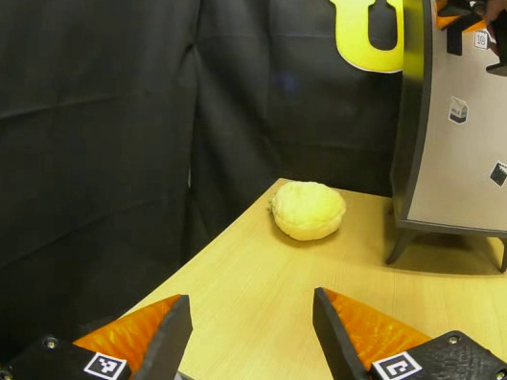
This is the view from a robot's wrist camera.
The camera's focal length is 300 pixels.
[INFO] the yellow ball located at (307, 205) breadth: 18.3 centimetres
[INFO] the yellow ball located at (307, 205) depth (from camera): 70.4 centimetres
